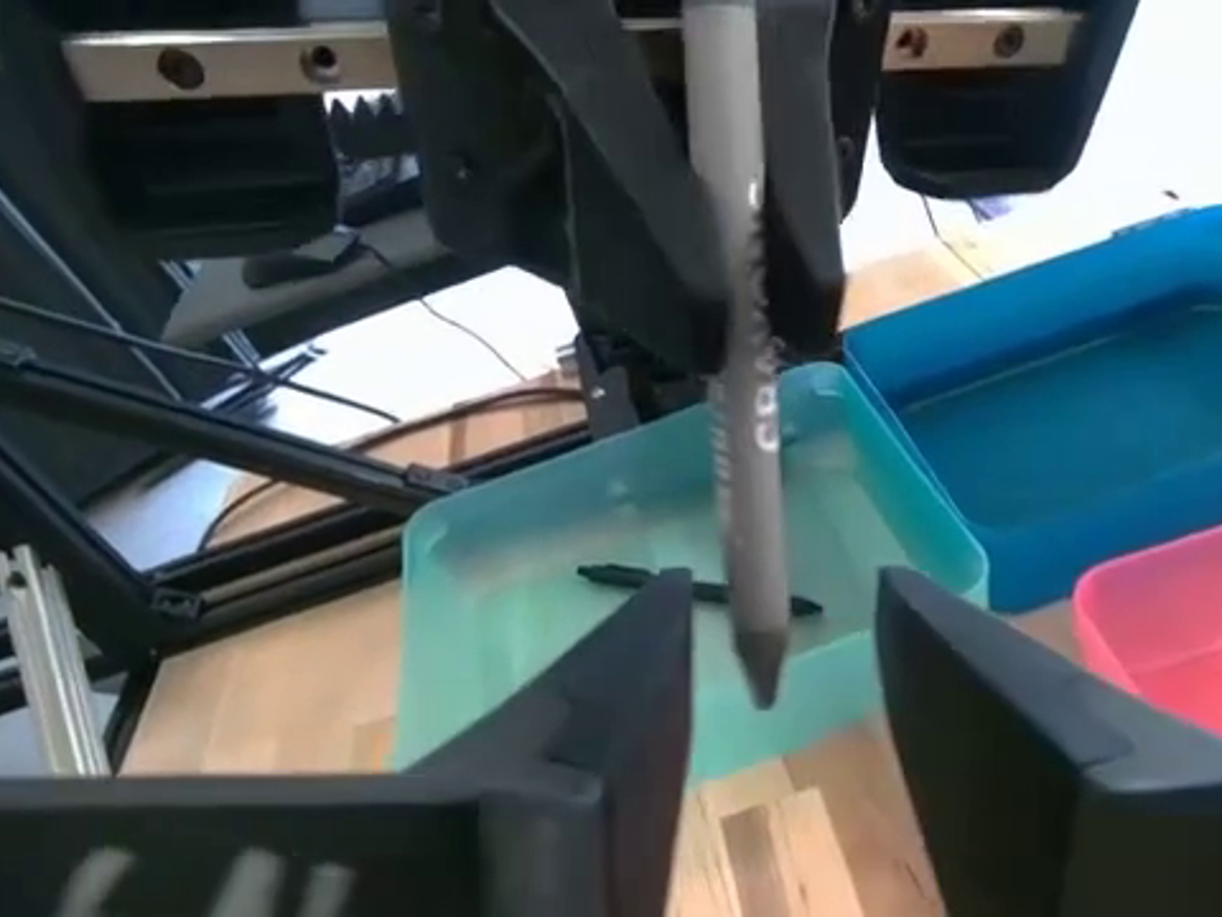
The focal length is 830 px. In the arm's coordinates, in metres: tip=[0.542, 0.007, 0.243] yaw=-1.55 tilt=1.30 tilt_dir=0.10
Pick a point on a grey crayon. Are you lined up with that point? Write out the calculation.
Grey crayon: at (747, 383)
Where the gripper would land, going straight down: (796, 600)
Error right in the image: about 0.001 m
Error up in the image: about 0.006 m
Image right, in the arm's axes = (cos(yaw), sin(yaw)) = (cos(-1.55), sin(-1.55)) = (0.021, -1.000)
Image up, in the arm's axes = (-sin(yaw), cos(yaw)) = (1.000, 0.021)
Move = error right * image right + error up * image up = 0.001 * (0.021, -1.000) + 0.006 * (1.000, 0.021) = (0.006, -0.001) m
Target = tip + move = (0.542, 0.007) + (0.006, -0.001) = (0.548, 0.006) m
Distance to move = sqrt(0.006^2 + (-0.001)^2) = 0.006 m
Lined up (within 0.02 m)? 0.006 < 0.02, so yes
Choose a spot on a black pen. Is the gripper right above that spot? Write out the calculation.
Black pen: at (614, 574)
Where the gripper would land, going straight down: (796, 600)
Error right in the image: about -0.130 m
Error up in the image: about 0.259 m
Image right, in the arm's axes = (cos(yaw), sin(yaw)) = (cos(-1.55), sin(-1.55)) = (0.021, -1.000)
Image up, in the arm's axes = (-sin(yaw), cos(yaw)) = (1.000, 0.021)
Move = error right * image right + error up * image up = -0.130 * (0.021, -1.000) + 0.259 * (1.000, 0.021) = (0.256, 0.135) m
Target = tip + move = (0.542, 0.007) + (0.256, 0.135) = (0.798, 0.142) m
Distance to move = sqrt(0.256^2 + 0.135^2) = 0.289 m
Lined up (within 0.02 m)? 0.289 >= 0.02, so no
